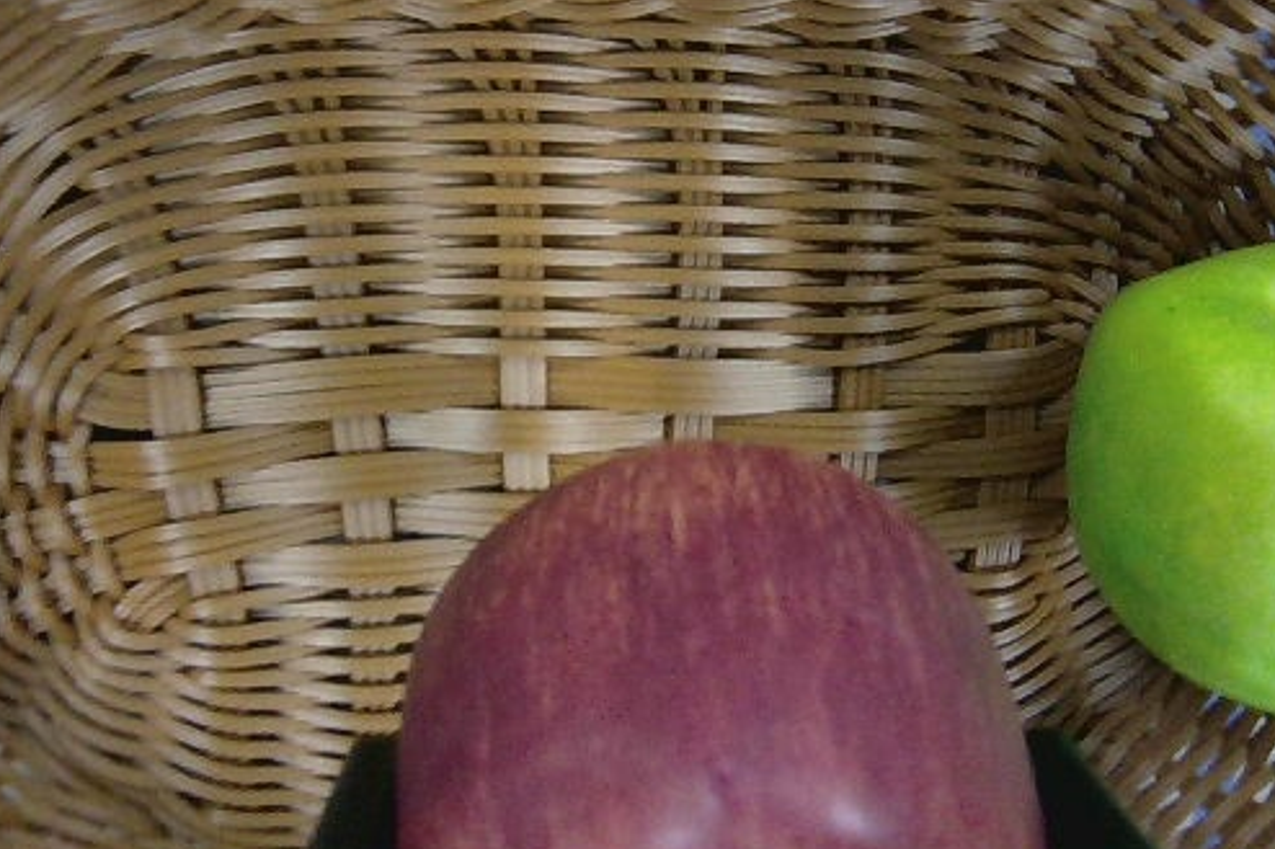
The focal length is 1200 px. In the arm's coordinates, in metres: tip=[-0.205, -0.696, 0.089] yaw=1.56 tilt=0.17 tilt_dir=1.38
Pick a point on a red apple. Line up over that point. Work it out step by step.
Red apple: at (716, 729)
Going straight down, the gripper lands at: (613, 600)
Error right in the image ≈ -0.008 m, ignoring height (the point only appears right of the landing spot because of the viewpoint)
Error up in the image ≈ 0.027 m, ignoring height (the point only appears below the landing spot because of the viewpoint)
Image right, in the arm's axes = (cos(yaw), sin(yaw)) = (cos(1.56), sin(1.56)) = (0.011, 1.000)
Image up, in the arm's axes = (-sin(yaw), cos(yaw)) = (-1.000, 0.011)
Move = error right × image right + error up × image up = -0.008 × (0.011, 1.000) + 0.027 × (-1.000, 0.011) = (-0.027, -0.008) m
New position = tip + move = (-0.205, -0.696) + (-0.027, -0.008) = (-0.232, -0.704) m
Distance to move = √((-0.027)² + (-0.008)²) = 0.028 m
Lined up before moving (within 0.02 m)? 0.028 ≥ 0.02, so no
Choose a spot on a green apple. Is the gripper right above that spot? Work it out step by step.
Green apple: at (1255, 398)
Going straight down, the gripper lands at: (613, 600)
Error right in the image ≈ 0.092 m
Error up in the image ≈ 0.044 m
Image right, in the arm's axes = (cos(yaw), sin(yaw)) = (cos(1.56), sin(1.56)) = (0.011, 1.000)
Image up, in the arm's axes = (-sin(yaw), cos(yaw)) = (-1.000, 0.011)
Move = error right × image right + error up × image up = 0.092 × (0.011, 1.000) + 0.044 × (-1.000, 0.011) = (-0.043, 0.092) m
New position = tip + move = (-0.205, -0.696) + (-0.043, 0.092) = (-0.248, -0.604) m
Distance to move = √((-0.043)² + 0.092²) = 0.102 m
Lined up (within 0.02 m)? 0.102 ≥ 0.02, so no
